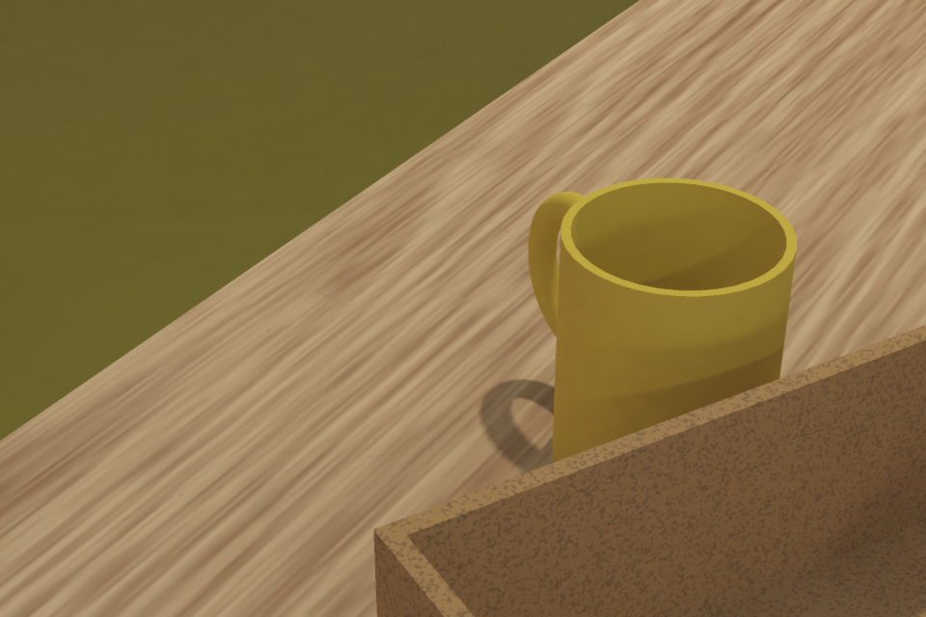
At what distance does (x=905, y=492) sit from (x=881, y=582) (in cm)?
2.9

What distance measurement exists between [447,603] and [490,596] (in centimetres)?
4.7

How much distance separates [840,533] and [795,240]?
3.45 inches

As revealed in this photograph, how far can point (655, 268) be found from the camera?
1.723ft

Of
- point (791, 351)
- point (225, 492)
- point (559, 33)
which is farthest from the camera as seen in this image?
point (559, 33)

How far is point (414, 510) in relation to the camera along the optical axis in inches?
19.79

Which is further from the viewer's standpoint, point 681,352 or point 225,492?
point 225,492

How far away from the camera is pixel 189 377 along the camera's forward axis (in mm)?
563

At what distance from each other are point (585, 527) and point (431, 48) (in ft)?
6.650

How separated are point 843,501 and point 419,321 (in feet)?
0.613

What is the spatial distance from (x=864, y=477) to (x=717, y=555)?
0.175 feet

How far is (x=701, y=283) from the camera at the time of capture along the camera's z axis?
1.722 ft

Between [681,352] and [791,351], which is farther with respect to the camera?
[791,351]

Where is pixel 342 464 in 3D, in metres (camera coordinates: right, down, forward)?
(-0.039, 0.051, 0.522)

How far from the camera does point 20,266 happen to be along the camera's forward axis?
6.116 ft

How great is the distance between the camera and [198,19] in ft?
8.137

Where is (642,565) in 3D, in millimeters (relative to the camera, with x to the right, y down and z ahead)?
(48, 69, 431)

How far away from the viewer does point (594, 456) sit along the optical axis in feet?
1.326

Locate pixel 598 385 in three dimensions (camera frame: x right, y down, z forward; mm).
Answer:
(41, 23, 480)

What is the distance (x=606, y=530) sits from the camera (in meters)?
0.416

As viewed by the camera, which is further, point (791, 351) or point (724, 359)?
point (791, 351)

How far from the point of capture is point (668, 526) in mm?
429

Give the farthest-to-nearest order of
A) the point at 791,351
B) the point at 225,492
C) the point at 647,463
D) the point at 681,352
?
the point at 791,351, the point at 225,492, the point at 681,352, the point at 647,463
